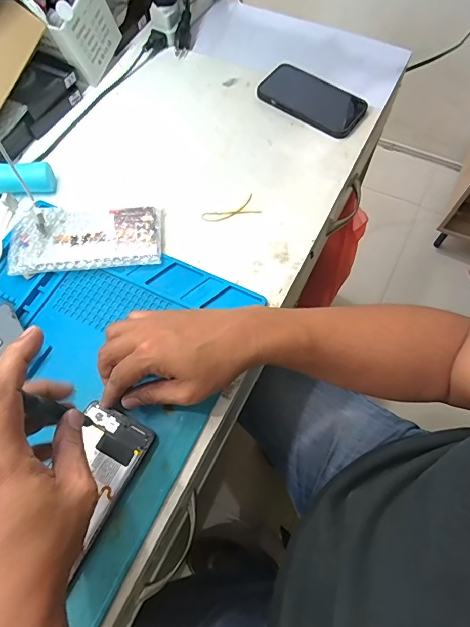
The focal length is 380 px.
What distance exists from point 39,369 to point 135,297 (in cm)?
12.5

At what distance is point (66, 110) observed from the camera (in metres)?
0.573

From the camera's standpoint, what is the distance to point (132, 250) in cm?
44.7

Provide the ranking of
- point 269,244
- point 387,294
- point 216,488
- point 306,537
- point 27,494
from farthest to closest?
point 387,294 → point 216,488 → point 269,244 → point 306,537 → point 27,494

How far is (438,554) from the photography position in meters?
0.241

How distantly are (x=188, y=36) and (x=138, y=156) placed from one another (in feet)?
0.853

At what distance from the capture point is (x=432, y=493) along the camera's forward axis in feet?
0.891

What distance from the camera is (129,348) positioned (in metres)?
0.339

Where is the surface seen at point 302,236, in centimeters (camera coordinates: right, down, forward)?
(8.3, -9.4, 47.2)

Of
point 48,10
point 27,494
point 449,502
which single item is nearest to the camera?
point 27,494

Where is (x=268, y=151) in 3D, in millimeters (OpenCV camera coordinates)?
(46, -222, 534)

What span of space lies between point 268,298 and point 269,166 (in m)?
0.202

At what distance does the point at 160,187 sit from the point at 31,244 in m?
0.172

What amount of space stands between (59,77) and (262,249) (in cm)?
41.2

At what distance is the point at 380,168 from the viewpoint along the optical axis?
139.1cm

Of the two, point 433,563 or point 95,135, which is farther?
point 95,135

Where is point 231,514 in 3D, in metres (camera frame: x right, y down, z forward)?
(-0.008, 0.533, 0.992)

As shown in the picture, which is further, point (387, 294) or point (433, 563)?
point (387, 294)

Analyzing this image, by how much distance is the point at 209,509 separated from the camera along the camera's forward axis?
1.000m

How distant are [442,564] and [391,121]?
58.99 inches

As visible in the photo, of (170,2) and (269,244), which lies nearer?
(269,244)

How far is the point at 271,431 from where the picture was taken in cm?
59.2

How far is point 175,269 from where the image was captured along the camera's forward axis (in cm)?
45.1
